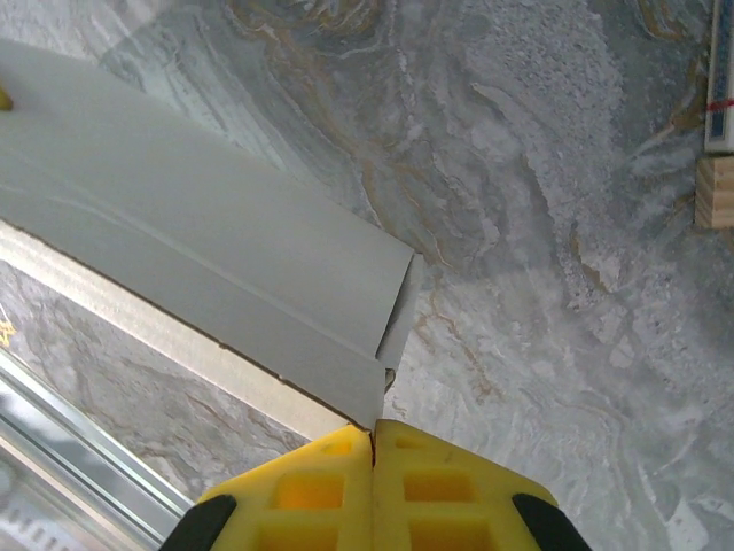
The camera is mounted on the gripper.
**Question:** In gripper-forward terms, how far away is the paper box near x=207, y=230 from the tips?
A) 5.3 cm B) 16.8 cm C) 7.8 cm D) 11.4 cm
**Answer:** A

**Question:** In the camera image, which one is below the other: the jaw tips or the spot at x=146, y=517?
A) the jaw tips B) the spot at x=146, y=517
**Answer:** B

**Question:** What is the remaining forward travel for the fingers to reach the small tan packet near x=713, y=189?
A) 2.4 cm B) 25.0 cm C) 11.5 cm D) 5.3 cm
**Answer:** C

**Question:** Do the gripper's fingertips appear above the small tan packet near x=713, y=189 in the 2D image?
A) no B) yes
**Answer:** A

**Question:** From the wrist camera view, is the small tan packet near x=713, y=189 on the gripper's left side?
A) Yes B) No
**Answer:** B

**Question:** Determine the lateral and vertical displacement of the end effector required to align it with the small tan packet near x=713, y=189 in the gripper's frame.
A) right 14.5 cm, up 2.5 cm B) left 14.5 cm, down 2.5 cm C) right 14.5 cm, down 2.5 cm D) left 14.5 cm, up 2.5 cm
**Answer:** A

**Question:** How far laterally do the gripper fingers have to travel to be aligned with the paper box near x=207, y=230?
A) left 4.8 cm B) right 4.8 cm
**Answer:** A

